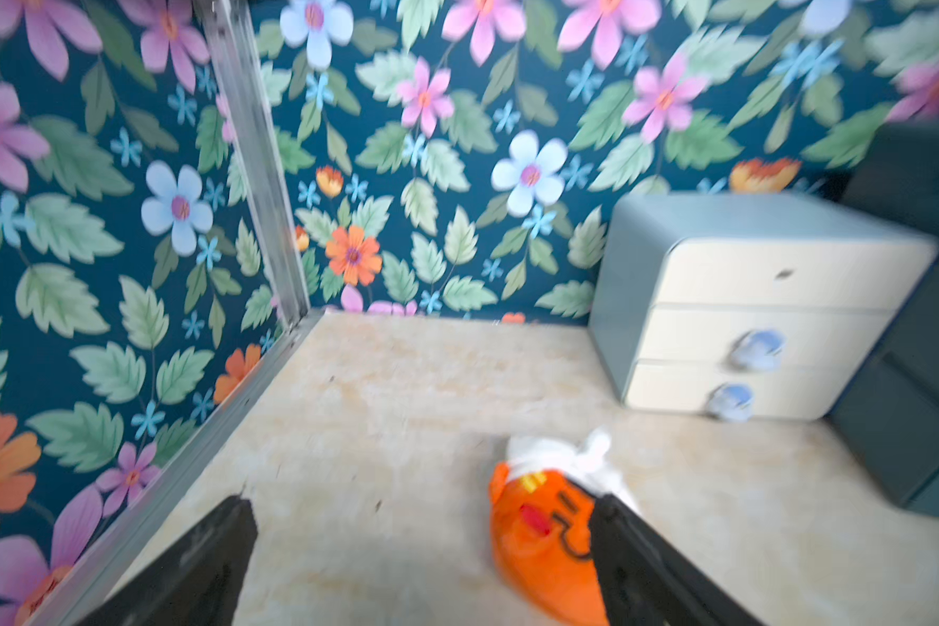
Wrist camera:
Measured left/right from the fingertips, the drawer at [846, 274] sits 12.1 inches right.
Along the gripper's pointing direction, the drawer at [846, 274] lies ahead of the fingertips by 7.1 inches.
